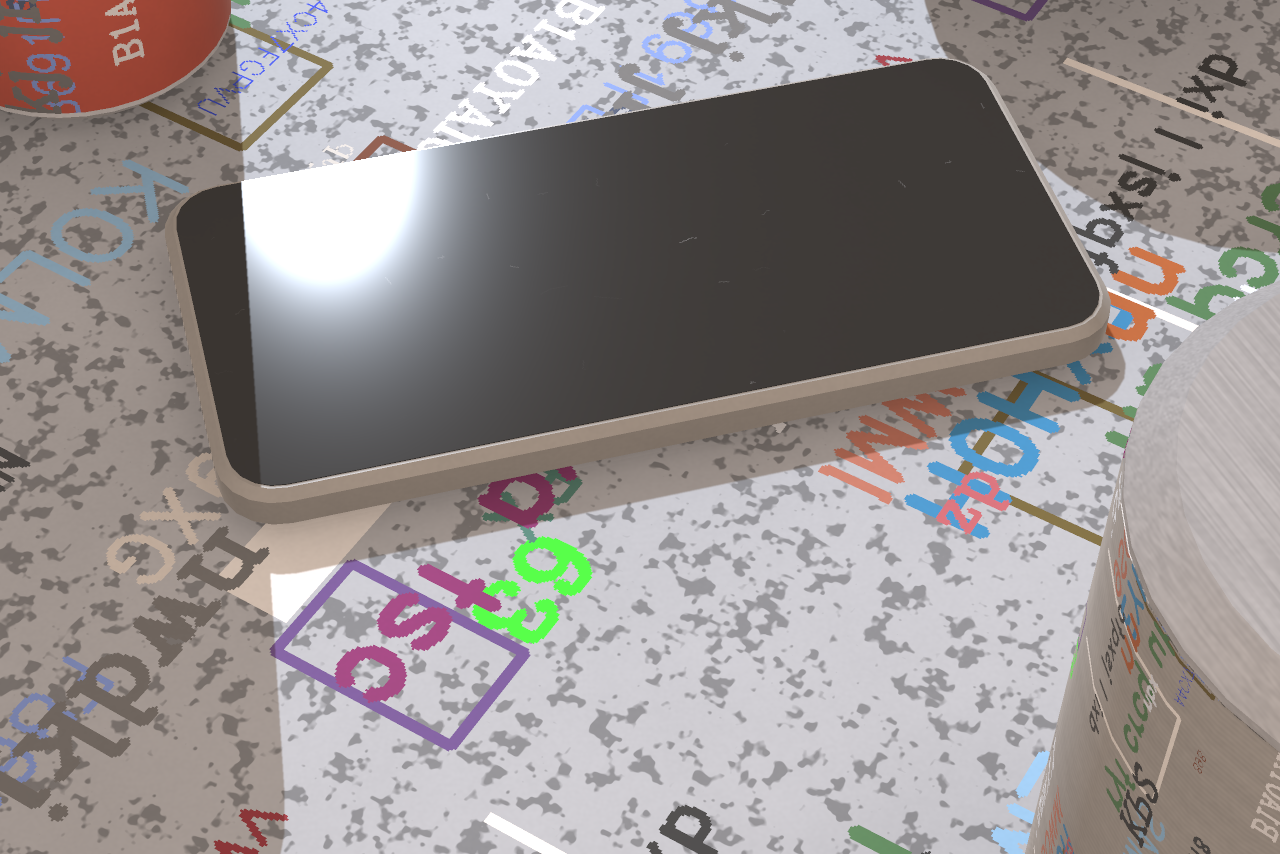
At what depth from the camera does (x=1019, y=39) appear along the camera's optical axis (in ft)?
1.448

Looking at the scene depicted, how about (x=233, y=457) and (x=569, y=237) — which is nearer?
(x=233, y=457)

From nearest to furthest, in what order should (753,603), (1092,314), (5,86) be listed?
1. (753,603)
2. (1092,314)
3. (5,86)

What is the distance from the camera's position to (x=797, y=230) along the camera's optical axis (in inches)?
15.65

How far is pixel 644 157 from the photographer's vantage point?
408 mm

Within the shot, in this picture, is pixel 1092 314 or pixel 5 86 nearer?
pixel 1092 314

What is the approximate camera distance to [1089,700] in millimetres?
235

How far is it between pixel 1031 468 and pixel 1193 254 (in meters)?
0.056

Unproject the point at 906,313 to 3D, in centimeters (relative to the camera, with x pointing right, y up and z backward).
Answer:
(4.1, 1.8, -38.6)

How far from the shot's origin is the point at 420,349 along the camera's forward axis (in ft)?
1.246

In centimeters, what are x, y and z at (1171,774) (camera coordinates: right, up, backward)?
(4.7, -3.1, -22.0)

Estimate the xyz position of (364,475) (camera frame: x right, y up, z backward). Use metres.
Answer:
(-0.040, -0.007, -0.364)

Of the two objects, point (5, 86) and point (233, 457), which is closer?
point (233, 457)

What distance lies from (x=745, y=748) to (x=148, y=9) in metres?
0.163

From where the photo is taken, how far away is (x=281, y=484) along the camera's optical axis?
36.2cm

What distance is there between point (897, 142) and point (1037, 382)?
1.99 inches

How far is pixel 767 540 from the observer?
367 mm

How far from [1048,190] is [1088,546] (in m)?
0.068

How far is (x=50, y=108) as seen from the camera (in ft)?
1.370

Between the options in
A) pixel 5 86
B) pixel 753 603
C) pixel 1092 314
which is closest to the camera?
pixel 753 603

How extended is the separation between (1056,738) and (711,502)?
0.122 m

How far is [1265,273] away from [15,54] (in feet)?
0.683

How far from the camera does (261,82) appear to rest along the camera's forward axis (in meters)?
0.432
